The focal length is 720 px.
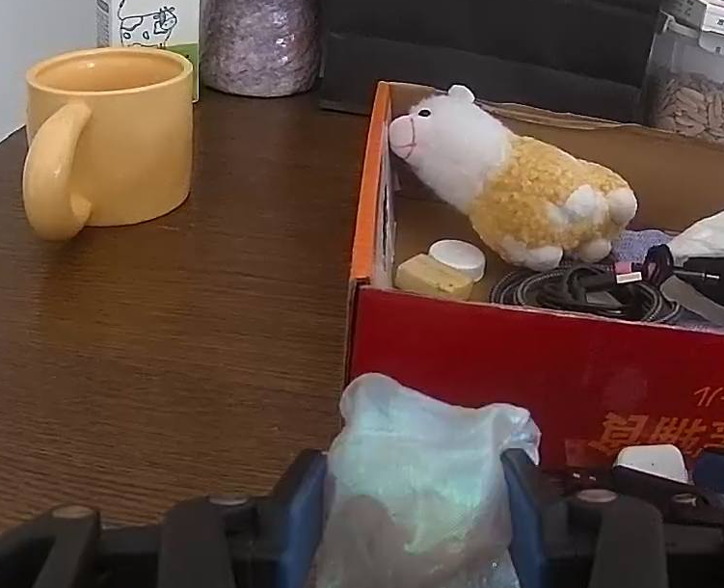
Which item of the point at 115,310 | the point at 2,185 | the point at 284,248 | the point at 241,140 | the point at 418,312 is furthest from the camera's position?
the point at 241,140

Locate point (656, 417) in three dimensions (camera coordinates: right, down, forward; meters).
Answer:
(0.100, 0.043, 0.229)

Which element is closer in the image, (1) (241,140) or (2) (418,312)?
(2) (418,312)

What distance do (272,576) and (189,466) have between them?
0.152 m

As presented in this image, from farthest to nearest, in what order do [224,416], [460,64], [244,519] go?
[460,64], [224,416], [244,519]

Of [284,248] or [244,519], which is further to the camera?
[284,248]

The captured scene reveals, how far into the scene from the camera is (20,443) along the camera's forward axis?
235 millimetres

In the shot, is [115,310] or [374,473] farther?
[115,310]

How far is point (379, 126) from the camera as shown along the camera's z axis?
1.085 feet

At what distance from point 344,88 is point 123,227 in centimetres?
26.0

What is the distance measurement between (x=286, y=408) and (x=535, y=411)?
9.3cm

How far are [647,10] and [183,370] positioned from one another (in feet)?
1.441

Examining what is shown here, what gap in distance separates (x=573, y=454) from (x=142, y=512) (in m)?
0.148

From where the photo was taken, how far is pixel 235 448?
0.248 m

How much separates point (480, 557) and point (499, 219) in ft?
0.762

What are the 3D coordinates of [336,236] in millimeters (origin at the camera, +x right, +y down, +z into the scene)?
(-14, -31, 388)

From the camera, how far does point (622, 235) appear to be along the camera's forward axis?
38.4 centimetres

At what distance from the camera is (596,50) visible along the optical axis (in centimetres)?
52.0

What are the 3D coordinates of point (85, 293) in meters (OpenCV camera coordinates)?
(-0.129, 0.000, 0.317)

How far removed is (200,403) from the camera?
0.265m

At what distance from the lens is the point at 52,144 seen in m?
0.305

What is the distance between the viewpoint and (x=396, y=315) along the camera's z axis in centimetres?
21.3

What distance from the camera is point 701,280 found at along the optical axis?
0.323 m
